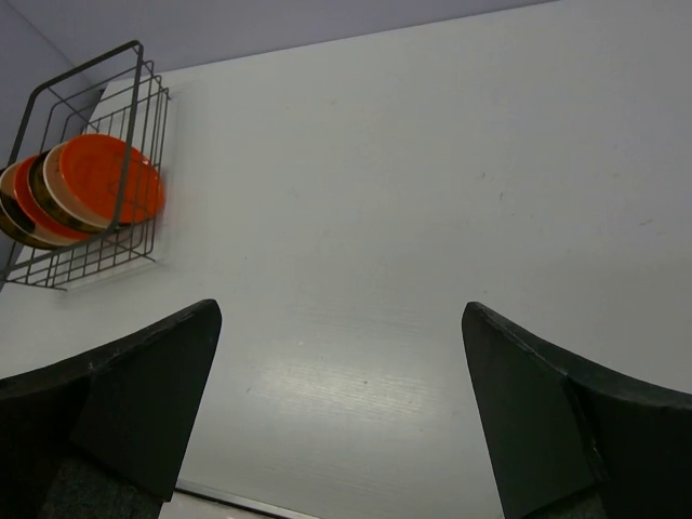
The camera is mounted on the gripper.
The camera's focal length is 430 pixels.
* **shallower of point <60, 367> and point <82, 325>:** Point <60, 367>
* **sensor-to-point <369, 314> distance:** 492 mm
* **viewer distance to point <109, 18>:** 782 mm
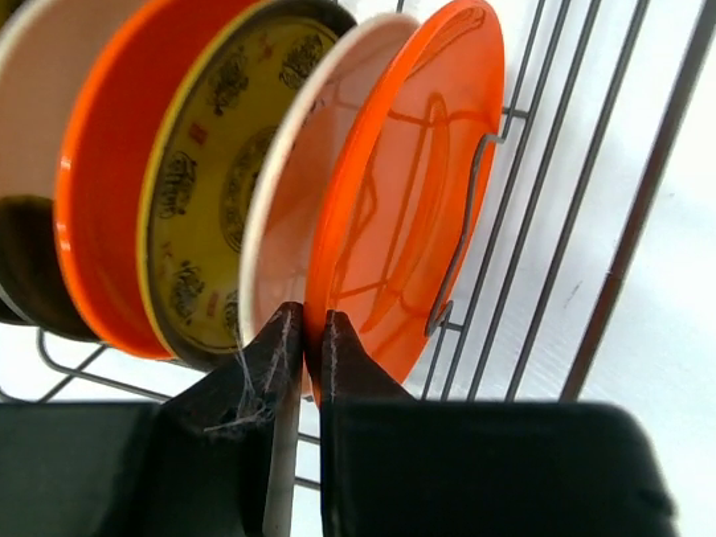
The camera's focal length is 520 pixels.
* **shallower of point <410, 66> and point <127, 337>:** Point <410, 66>
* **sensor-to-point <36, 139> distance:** 158 mm
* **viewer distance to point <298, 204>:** 155 mm
